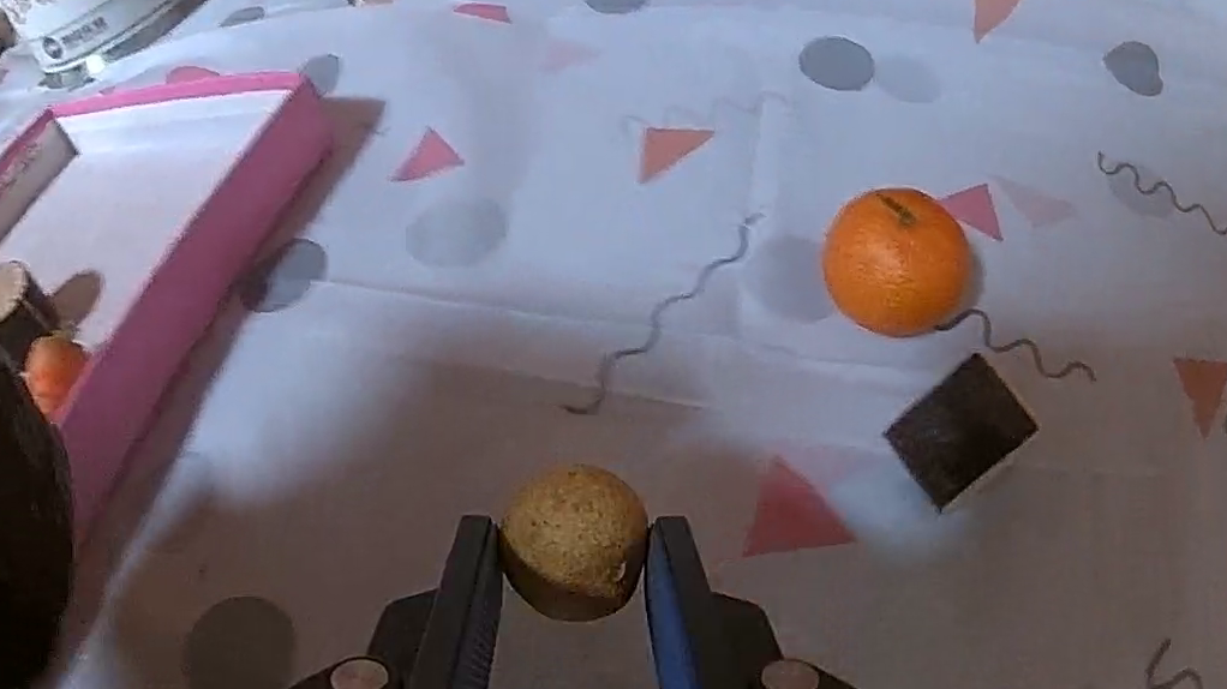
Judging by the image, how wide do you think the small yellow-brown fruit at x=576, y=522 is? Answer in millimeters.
about 22 millimeters
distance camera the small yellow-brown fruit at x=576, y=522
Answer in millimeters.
about 111 millimeters
